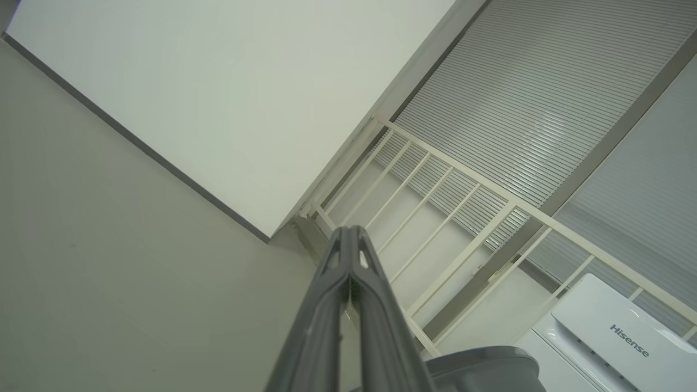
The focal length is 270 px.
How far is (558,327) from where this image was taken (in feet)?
1.279

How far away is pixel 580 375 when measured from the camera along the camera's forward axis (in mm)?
358

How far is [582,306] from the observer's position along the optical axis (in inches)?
15.12

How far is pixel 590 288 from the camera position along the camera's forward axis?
391 millimetres

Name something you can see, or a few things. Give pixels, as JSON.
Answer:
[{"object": "cream railing", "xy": [446, 220]}]

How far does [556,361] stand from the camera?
378mm
